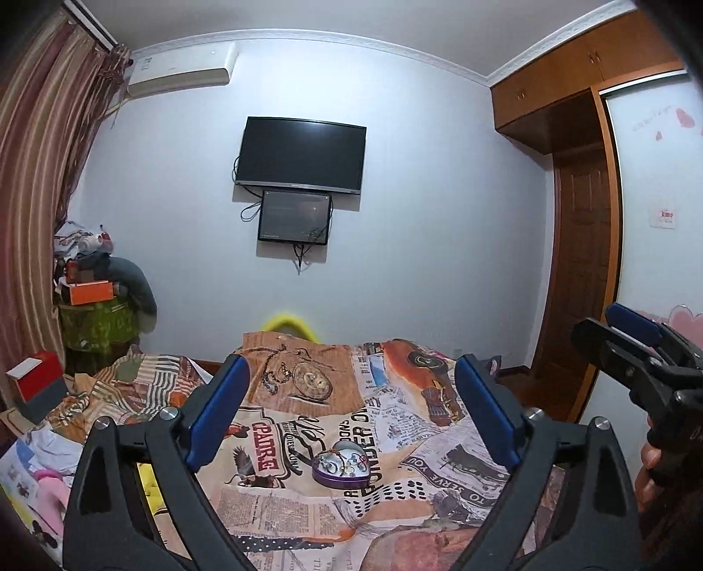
In this picture, how far from the camera is the newspaper-print bedspread @ (440, 461)? Give it in meters. Format: JSON
=> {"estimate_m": 0.39}
Do you think point (129, 313) or point (396, 84) is closer to the camera? Format: JSON
=> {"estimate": "point (129, 313)"}
Which is at less depth: point (414, 105) or point (132, 270)? Format: JSON
=> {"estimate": "point (132, 270)"}
